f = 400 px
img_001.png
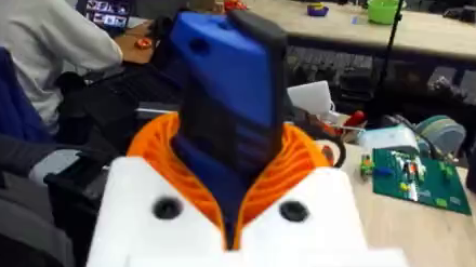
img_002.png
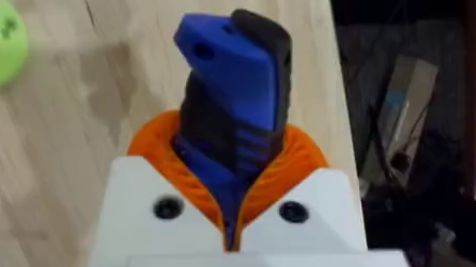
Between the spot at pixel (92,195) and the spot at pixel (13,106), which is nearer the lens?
The spot at pixel (13,106) sits closer.
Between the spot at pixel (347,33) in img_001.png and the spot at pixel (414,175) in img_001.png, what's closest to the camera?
The spot at pixel (414,175) in img_001.png, I think.
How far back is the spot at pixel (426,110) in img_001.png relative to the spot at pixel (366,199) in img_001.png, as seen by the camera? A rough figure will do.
Around 109 centimeters deeper.
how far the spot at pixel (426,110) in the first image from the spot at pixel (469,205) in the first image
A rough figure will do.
The distance is about 120 centimeters.
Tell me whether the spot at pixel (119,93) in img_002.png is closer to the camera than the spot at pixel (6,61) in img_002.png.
No.
